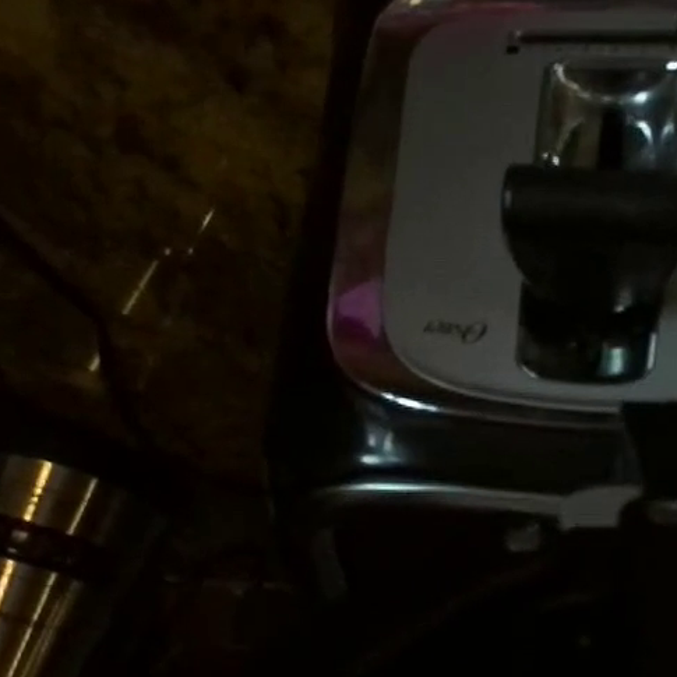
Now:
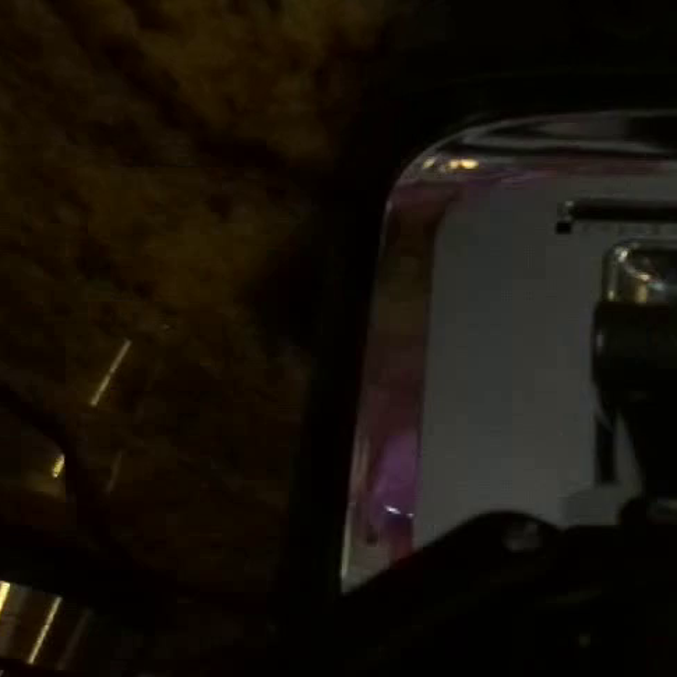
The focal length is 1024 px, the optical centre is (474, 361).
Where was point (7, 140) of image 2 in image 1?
[57, 20]
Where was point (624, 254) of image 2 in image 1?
[560, 70]
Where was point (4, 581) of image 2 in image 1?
[47, 460]
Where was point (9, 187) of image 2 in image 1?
[57, 66]
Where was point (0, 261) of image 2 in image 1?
[48, 139]
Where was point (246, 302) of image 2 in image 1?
[260, 174]
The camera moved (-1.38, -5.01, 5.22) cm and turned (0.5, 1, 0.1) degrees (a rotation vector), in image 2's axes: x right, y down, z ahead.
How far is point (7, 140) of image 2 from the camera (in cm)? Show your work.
In image 1: (57, 20)
Lens distortion: small
With the camera's turn undone = (57, 20) rotated by (-0.5, -1, -0.1) degrees = (37, 28)
Disparity in y = 28 − 140 = -112 px
Pixels from centre = 28 − 361 = -333 px
Depth = (focal length × move down − pixels from centre × move ahead) ÷ disparity = (1024 × (-5.01) − (-333) × 5.22) ÷ (-112) = (-5130.24 − (-1738.26)) ÷ (-112) = -3391.98 ÷ (-112) = 30.3 cm
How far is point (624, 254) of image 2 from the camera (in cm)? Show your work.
In image 1: (560, 70)
Lens distortion: small
With the camera's turn undone = (560, 70) rotated by (-0.5, -1, -0.1) degrees = (541, 80)
Disparity in y = 80 − 254 = -174 px
Pixels from centre = 80 − 361 = -281 px
Depth = (focal length × move down − pixels from centre × move ahead) ÷ disparity = (1024 × (-5.01) − (-281) × 5.22) ÷ (-174) = (-5130.24 − (-1466.82)) ÷ (-174) = -3663.42 ÷ (-174) = 21.1 cm
